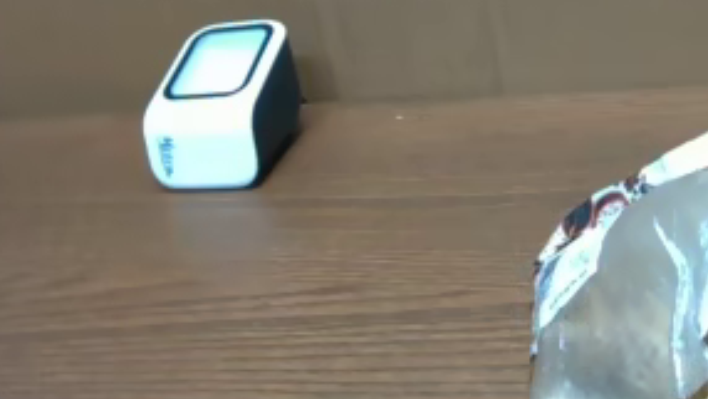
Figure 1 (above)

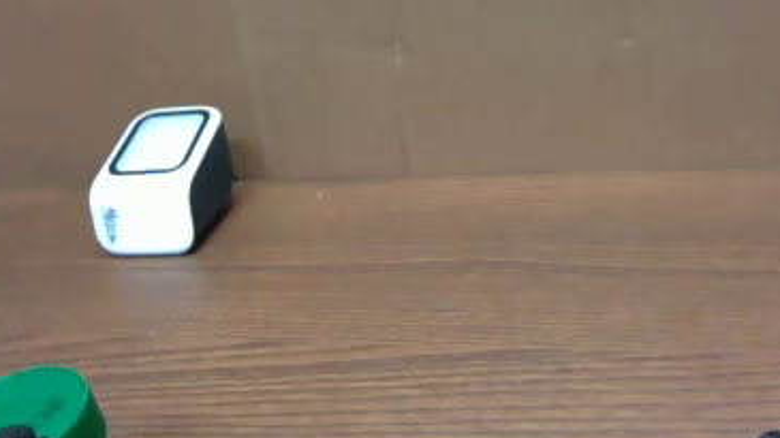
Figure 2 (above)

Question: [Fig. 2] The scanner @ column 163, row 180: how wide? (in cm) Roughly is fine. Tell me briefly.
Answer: Approximately 12 cm.

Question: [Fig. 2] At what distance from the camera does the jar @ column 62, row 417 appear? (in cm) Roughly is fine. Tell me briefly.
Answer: 26 cm, roughly.

